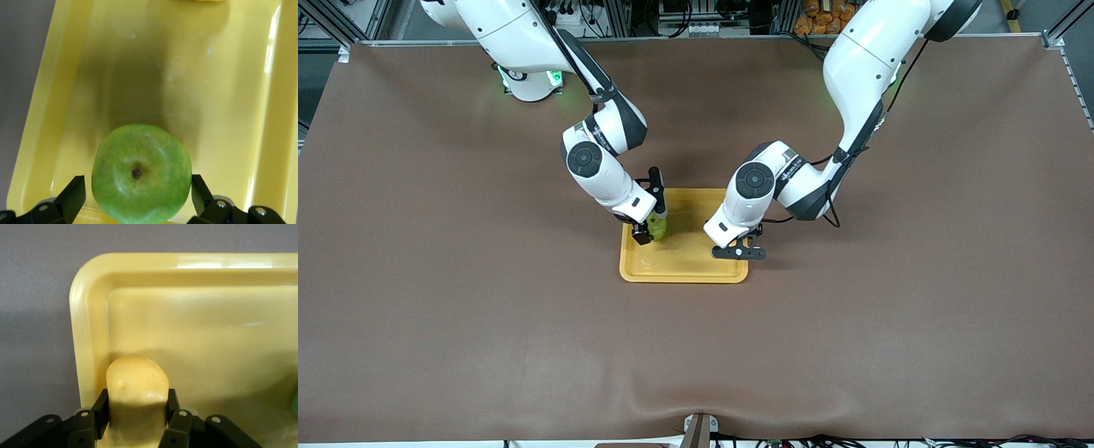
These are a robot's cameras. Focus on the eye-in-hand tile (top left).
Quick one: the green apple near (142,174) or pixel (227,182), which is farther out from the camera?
pixel (227,182)
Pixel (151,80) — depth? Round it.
8 inches
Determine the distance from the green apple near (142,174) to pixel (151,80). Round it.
4 inches
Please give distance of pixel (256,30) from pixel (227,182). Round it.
7 inches
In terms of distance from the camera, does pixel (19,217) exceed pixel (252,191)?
no
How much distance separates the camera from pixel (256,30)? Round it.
8 inches
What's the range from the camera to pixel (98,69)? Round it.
8 inches
